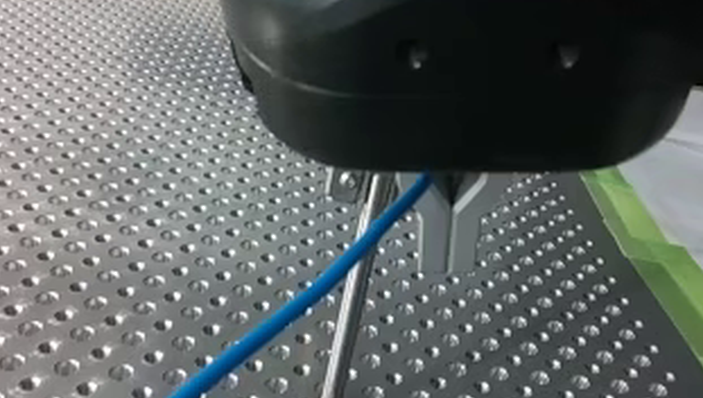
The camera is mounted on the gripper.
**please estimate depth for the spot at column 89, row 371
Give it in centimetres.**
The camera is 27.2 centimeters from the spot at column 89, row 371.

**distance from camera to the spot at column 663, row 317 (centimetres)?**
Maybe 37.3 centimeters.

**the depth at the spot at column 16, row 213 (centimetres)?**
Approximately 35.6 centimeters.

